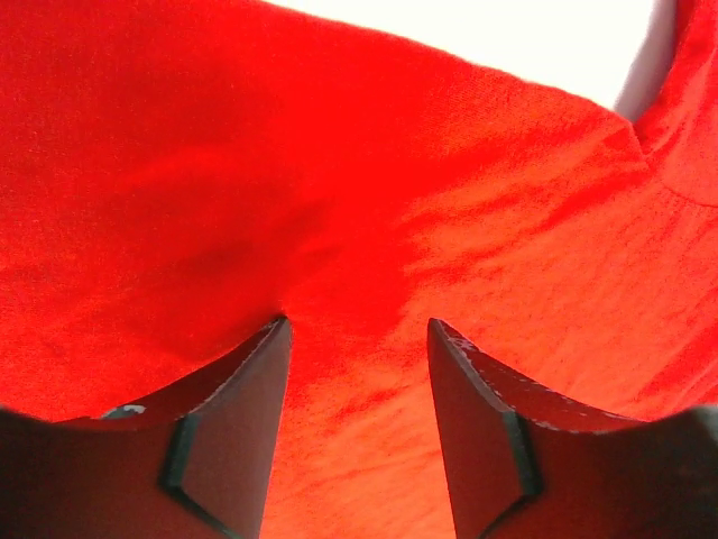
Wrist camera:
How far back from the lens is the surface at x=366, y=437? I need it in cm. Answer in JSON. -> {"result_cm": 19.0}
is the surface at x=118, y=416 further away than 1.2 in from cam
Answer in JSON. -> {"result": true}
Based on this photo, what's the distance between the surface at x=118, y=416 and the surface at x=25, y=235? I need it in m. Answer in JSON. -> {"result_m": 0.066}
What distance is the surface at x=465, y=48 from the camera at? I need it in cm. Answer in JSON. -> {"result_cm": 13.5}
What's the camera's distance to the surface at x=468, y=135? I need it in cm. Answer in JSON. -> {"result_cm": 14.7}
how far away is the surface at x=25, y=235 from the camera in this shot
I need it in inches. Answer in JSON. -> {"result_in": 4.2}
